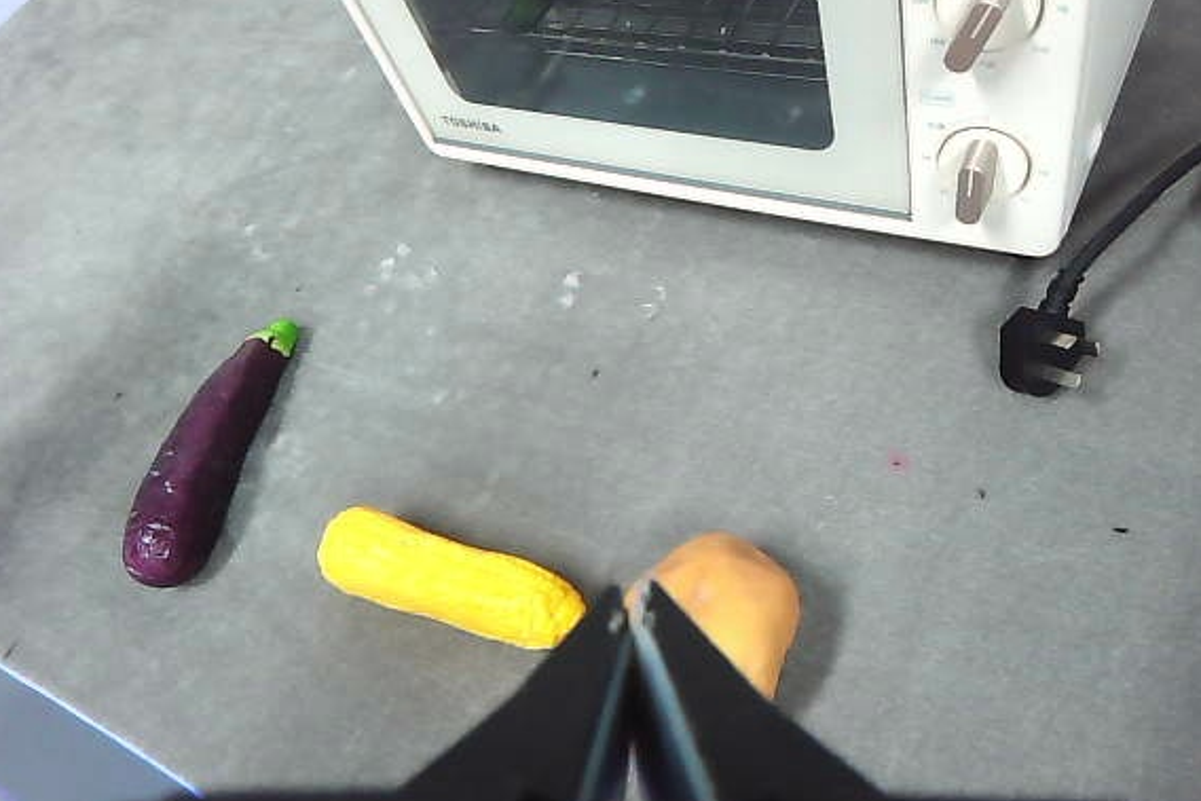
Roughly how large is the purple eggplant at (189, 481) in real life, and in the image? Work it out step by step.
Real span ≈ 14.4 cm
Edge pixels: (150, 583), (247, 338)
Span in the image = √((247 − 150)² + (583 − 338)²) = 264 px
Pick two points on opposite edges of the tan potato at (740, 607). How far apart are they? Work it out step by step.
Real span ≈ 5.6 cm
Edge pixels: (666, 557), (792, 643)
Span in the image = √((792 − 666)² + (643 − 557)²) = 153 px
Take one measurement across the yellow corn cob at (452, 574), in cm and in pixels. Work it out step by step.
Real span ≈ 3.4 cm
Edge pixels: (437, 621), (463, 545)
Span in the image = √((463 − 437)² + (621 − 545)²) = 80 px
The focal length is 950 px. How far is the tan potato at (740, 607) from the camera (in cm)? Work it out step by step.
Distance = focal length × real span / span in the image = 950 × 5.6 / 153 = 34.8 cm
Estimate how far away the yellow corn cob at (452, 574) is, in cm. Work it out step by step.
Distance = focal length × real span / span in the image = 950 × 3.4 / 80 = 40.4 cm
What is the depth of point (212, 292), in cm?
60.0
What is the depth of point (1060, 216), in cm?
40.1
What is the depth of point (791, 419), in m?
0.443
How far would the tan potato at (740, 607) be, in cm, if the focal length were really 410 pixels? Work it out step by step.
Distance = focal length × real span / span in the image = 410 × 5.6 / 153 = 15.0 cm
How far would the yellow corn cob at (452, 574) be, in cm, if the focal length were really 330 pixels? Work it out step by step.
Distance = focal length × real span / span in the image = 330 × 3.4 / 80 = 14.0 cm
